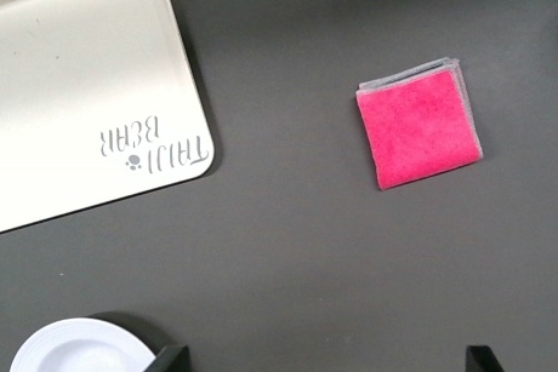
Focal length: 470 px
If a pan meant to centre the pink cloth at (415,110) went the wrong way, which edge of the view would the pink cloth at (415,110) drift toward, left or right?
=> right
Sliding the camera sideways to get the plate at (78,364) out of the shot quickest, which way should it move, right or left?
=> right
